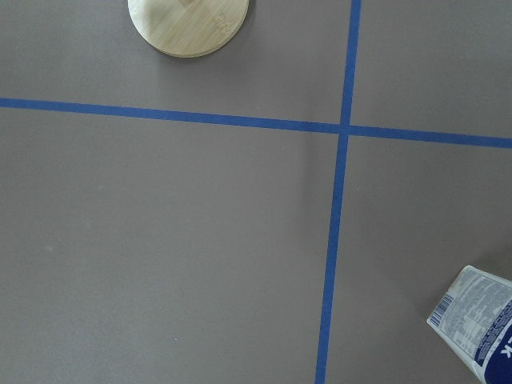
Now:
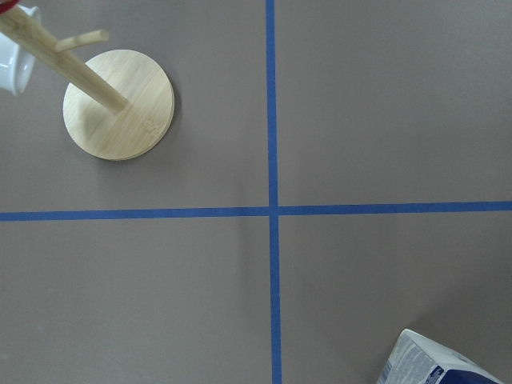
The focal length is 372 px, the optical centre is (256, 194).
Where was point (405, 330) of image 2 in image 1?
[467, 266]
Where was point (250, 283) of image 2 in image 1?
[310, 202]
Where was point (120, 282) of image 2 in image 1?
[174, 186]
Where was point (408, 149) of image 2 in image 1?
[499, 78]
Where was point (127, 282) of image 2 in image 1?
[182, 187]
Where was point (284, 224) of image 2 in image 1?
[354, 144]
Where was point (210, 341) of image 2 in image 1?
[262, 255]
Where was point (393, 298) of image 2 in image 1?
[459, 233]
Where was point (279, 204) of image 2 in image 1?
[351, 123]
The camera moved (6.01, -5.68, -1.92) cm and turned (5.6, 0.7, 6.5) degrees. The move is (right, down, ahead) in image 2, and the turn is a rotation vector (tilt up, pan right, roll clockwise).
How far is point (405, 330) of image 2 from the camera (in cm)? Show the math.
Same point in image 1: (467, 266)
Lens distortion: small
With the camera's turn undone = (467, 266) rotated by (-5.6, -0.7, -6.5) degrees = (474, 279)
Disparity in x = 474 - 405 = 69 px
Pixels from centre = 474 - 256 = 218 px
Depth = (focal length · move right - pixels from centre · move ahead) / disparity = (372 · 6.01 - 218 · (-1.92)) / 69 = (2235.72 - (-418.56)) / 69 = 2654.28 / 69 = 38.5 cm
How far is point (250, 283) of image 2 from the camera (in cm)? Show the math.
Same point in image 1: (310, 202)
Lens distortion: small
With the camera's turn undone = (310, 202) rotated by (-5.6, -0.7, -6.5) degrees = (308, 232)
Disparity in x = 308 - 250 = 58 px
Pixels from centre = 308 - 256 = 52 px
Depth = (focal length · move right - pixels from centre · move ahead) / disparity = (372 · 6.01 - 52 · (-1.92)) / 58 = (2235.72 - (-99.84)) / 58 = 2335.56 / 58 = 40.3 cm
